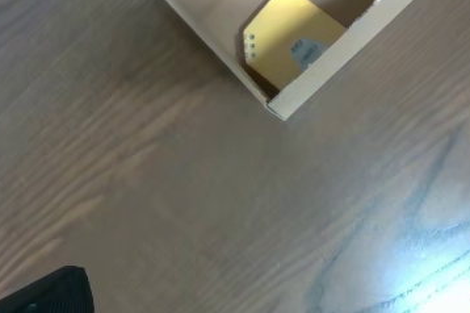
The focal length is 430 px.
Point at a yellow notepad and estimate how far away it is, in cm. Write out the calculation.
Pixel: (293, 32)
Endpoints: (258, 72), (316, 5)
Span in the image = sqrt((316 - 258)**2 + (72 - 5)**2) = 89 px
Actual span ~ 7.9 cm
Distance = focal length * actual span / span in the image = 430 * 7.9 / 89 = 38.2 cm
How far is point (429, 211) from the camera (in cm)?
37.0
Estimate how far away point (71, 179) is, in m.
0.421
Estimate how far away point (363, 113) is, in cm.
38.5
